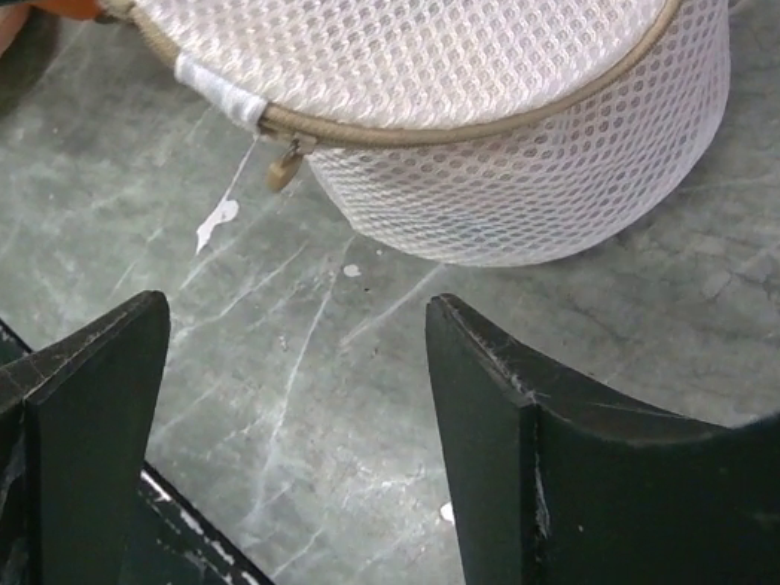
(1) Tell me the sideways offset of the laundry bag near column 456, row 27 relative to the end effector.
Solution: 4.0 cm to the right.
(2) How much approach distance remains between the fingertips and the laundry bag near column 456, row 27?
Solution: 6.4 cm.
